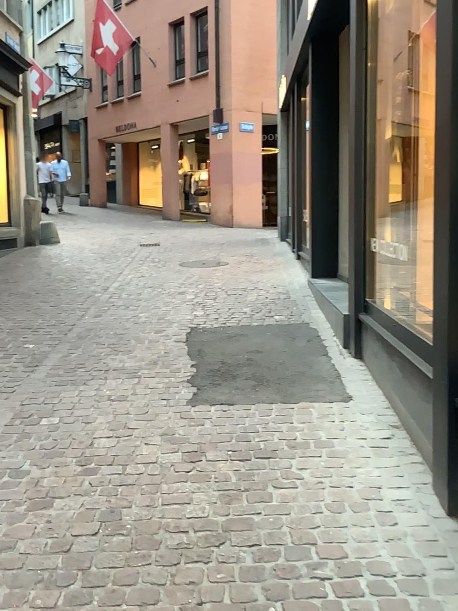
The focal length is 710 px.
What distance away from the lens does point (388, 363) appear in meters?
3.89

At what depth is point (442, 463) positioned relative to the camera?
2721mm

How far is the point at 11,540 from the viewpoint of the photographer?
2588 mm

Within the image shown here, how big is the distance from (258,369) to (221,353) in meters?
0.49

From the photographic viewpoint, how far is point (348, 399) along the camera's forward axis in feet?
13.1

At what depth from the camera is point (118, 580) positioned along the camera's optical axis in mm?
2328

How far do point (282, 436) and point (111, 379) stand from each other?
1414mm

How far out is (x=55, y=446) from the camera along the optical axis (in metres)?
3.43

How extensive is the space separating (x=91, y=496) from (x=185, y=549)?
579mm

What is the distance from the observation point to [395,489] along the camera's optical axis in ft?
9.51

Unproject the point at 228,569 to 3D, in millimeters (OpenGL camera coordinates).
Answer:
(-2, -856, -2370)

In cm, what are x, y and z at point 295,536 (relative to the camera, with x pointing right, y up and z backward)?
(23, -81, -256)

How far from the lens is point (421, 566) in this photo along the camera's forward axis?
7.71ft

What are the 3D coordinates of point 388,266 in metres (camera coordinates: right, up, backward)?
(0.88, 0.22, -3.91)

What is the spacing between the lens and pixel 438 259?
8.63 feet

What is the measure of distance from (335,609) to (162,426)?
1.69 m
